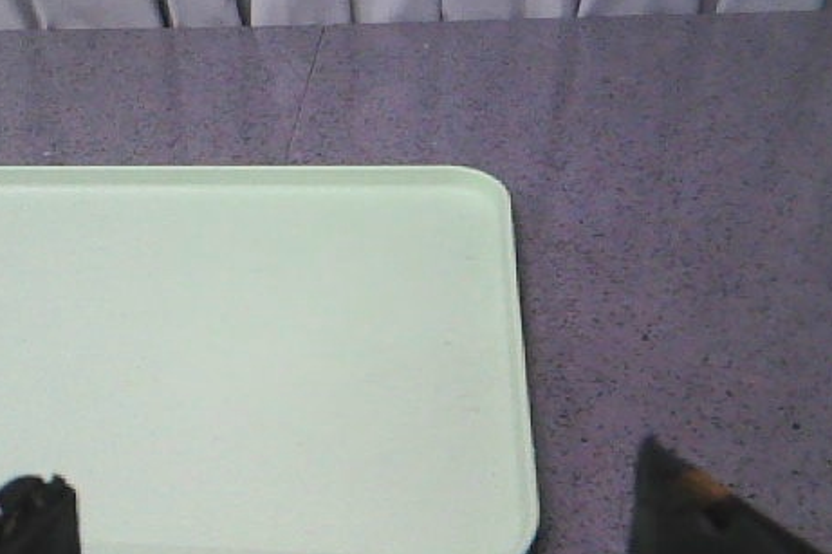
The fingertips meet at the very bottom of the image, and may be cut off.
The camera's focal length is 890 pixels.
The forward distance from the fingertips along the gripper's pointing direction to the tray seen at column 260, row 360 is 261 millimetres.
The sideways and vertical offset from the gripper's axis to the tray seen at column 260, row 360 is 36 millimetres to the left and 97 millimetres down.
